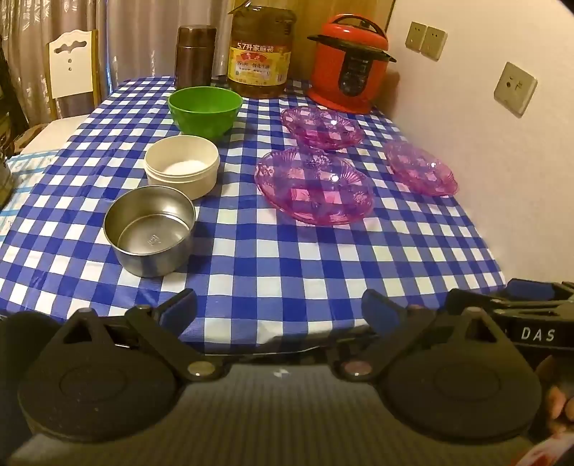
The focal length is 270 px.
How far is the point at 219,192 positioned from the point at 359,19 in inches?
25.89

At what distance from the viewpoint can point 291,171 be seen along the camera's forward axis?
0.471 meters

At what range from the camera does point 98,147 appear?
440 mm

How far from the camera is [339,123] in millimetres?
601

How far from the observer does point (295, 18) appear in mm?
552

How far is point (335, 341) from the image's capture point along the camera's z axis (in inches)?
11.74

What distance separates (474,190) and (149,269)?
0.615 meters

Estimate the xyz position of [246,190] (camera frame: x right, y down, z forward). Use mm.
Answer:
(-55, -58, 419)

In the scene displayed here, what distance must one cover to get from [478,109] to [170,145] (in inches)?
24.86

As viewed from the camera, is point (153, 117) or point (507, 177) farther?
point (153, 117)

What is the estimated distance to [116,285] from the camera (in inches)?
10.56

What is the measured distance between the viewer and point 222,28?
1.266 m

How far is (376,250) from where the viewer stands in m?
0.376

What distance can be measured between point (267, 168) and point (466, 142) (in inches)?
17.86

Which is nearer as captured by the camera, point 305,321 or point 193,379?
point 193,379

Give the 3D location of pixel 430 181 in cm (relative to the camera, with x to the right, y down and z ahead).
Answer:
(34.3, -10.3, 54.1)

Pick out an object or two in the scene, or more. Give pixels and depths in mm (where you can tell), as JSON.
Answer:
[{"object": "green bowl", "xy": [205, 111]}, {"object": "brown flask", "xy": [196, 56], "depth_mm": 609}, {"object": "red pressure cooker", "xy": [350, 66], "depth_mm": 601}, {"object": "white chair", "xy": [72, 65]}, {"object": "steel bowl", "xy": [151, 231], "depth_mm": 332}, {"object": "cream bowl", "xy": [182, 166], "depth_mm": 439}]

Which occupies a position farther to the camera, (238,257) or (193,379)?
(238,257)
